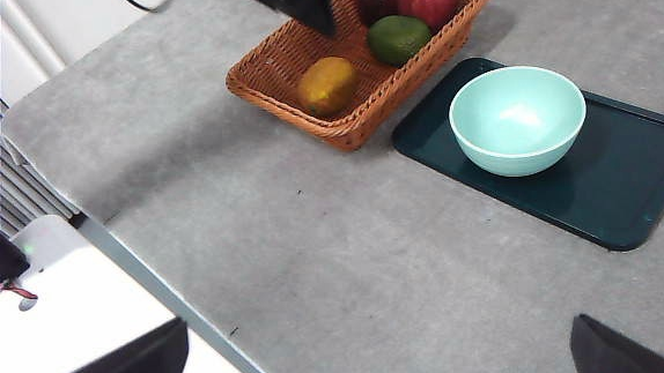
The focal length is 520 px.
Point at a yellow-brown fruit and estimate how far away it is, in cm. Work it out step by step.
Pixel: (329, 86)
Opposite edges: (309, 67), (347, 106)
Apparent size = √((347 − 309)² + (106 − 67)²) = 54 px
Physical size ≈ 6.0 cm
Distance = focal length × physical size / apparent size = 520 × 6.0 / 54 = 57.8 cm
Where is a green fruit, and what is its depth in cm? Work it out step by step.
Pixel: (399, 39)
Opposite edges: (374, 56), (418, 19)
Apparent size = √((418 − 374)² + (56 − 19)²) = 57 px
Physical size ≈ 6.4 cm
Distance = focal length × physical size / apparent size = 520 × 6.4 / 57 = 58.4 cm
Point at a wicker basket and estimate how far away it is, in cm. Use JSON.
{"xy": [278, 56], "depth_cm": 61.5}
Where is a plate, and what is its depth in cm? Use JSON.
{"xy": [629, 179], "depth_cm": 47.2}
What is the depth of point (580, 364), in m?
0.12
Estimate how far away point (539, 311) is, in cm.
41.6
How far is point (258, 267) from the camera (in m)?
0.49
